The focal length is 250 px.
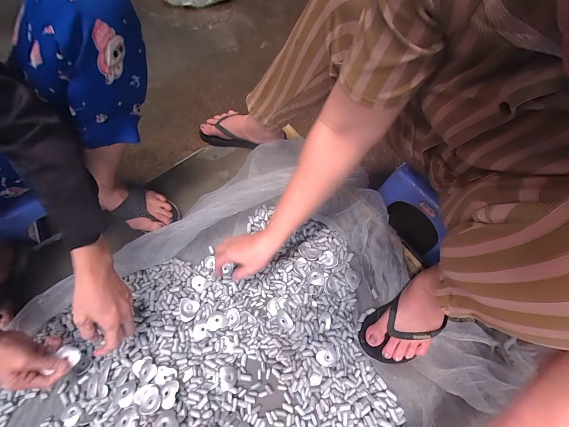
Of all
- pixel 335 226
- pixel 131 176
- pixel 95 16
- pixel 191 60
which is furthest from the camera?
pixel 191 60

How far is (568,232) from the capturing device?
0.16 meters

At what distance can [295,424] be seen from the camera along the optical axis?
42.8 centimetres

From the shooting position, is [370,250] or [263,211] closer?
[370,250]

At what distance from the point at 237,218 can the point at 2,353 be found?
41.7 centimetres

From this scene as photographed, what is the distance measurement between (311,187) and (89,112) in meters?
0.35

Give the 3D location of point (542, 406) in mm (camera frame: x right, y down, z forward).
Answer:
(271, 204, 262)

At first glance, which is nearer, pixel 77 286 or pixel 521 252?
pixel 521 252

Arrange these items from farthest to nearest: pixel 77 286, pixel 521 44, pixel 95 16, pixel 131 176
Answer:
1. pixel 131 176
2. pixel 77 286
3. pixel 95 16
4. pixel 521 44

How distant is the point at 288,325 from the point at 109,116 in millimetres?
464

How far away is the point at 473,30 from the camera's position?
0.627 feet

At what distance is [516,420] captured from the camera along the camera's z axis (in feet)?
0.89

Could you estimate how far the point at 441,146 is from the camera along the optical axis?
1.238 ft

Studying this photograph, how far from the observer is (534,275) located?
175 millimetres

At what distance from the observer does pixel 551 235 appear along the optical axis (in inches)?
6.55

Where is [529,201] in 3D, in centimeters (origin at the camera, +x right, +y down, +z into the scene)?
(18.1, -0.9, 18.4)

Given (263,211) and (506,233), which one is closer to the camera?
(506,233)

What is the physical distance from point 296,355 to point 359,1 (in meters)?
0.54

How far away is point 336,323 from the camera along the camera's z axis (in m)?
0.47

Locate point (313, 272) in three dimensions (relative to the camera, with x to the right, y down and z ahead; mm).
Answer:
(57, 117, 499)

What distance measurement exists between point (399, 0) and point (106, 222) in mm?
635

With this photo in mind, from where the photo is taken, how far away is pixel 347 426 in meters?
0.41

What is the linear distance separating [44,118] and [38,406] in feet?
1.65
